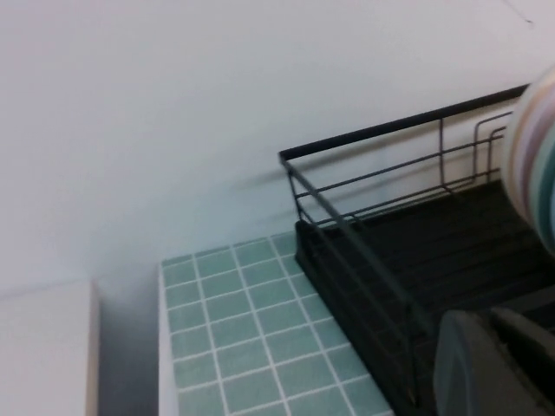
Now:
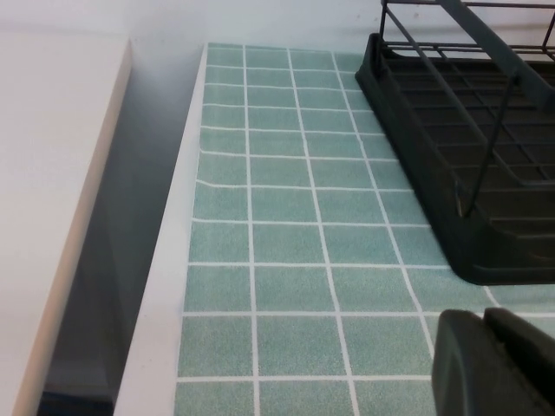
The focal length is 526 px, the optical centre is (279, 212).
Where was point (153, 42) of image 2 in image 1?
[113, 276]
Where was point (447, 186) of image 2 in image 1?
[394, 374]
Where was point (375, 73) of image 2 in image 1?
[309, 258]
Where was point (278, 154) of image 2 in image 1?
[247, 370]
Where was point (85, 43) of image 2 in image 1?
[53, 298]
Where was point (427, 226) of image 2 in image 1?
[390, 412]
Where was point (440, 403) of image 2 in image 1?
on the gripper
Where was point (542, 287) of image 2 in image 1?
out of view
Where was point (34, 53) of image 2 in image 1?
[9, 325]
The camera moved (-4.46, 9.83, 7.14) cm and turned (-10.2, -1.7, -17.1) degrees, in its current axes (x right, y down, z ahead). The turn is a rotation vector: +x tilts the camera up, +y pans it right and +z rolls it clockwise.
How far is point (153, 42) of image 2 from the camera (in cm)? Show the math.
In image 1: (113, 276)
Lens distortion: small
Without the rotation = (113, 276) rotated by (10.2, 1.7, 17.1) degrees = (132, 134)
Shift in y = 134 − 42 = 92 px
Pixels from centre = 134 − 212 = -78 px
Depth = (focal length × move down − pixels from centre × move ahead) ÷ shift = (526 × 9.83 − (-78) × 7.14) ÷ 92 = (5170.58 − (-556.92)) ÷ 92 = 5727.5 ÷ 92 = 62.3 cm
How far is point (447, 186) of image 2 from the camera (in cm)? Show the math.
In image 1: (394, 374)
Lens distortion: small
Without the rotation = (394, 374) rotated by (10.2, 1.7, 17.1) degrees = (368, 305)
Shift in y = 305 − 186 = 119 px
Pixels from centre = 305 − 212 = 93 px
Depth = (focal length × move down − pixels from centre × move ahead) ÷ shift = (526 × 9.83 − 93 × 7.14) ÷ 119 = (5170.58 − 664.02) ÷ 119 = 4506.56 ÷ 119 = 37.9 cm
